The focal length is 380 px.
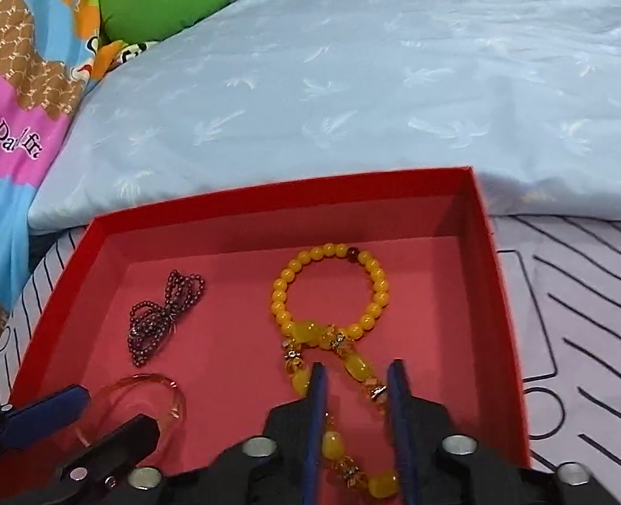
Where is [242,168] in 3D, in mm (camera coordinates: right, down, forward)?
(-44, -55, 240)

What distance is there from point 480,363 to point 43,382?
237 millimetres

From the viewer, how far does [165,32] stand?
676mm

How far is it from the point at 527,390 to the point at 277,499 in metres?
0.12

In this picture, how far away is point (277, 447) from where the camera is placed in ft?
0.24

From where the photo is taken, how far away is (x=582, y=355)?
0.445 feet

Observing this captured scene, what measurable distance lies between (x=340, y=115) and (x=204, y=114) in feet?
0.43

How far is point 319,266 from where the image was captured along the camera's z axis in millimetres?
211

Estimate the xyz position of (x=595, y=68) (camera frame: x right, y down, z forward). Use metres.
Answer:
(0.260, -0.185, 0.250)

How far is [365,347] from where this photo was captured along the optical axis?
17.2cm

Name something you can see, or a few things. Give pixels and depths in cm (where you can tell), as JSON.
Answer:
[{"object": "small yellow bead bracelet", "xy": [329, 292]}, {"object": "larger amber bead bracelet", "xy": [347, 420]}, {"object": "red tray", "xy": [500, 311], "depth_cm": 12.0}, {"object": "rose-gold bangle", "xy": [141, 402]}, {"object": "dark purple bead strand", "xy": [166, 311]}]

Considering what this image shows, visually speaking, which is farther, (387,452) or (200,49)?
(200,49)

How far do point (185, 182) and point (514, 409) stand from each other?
0.762ft

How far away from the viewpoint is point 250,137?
0.27 meters

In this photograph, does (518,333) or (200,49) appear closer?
(518,333)

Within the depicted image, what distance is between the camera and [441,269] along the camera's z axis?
189mm

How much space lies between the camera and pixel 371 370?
0.527ft

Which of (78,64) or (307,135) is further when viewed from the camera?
(78,64)
